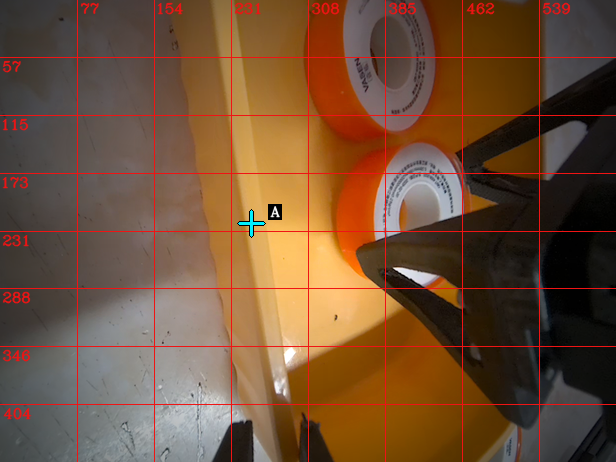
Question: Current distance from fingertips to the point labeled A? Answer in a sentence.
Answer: It's 0.059 m.

